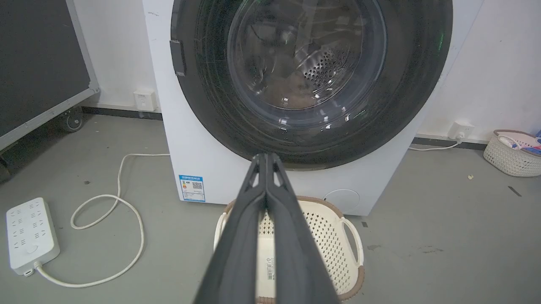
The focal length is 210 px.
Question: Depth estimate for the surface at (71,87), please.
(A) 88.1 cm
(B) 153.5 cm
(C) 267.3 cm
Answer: A

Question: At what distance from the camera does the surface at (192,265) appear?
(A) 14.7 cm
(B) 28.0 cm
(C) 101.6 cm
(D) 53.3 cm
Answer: D

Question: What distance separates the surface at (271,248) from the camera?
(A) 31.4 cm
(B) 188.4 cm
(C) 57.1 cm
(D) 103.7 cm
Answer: C

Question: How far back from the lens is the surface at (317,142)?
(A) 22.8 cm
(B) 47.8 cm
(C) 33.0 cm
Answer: B

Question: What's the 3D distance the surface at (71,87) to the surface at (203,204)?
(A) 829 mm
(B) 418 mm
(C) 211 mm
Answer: A

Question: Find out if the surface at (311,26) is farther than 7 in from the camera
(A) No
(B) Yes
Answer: B

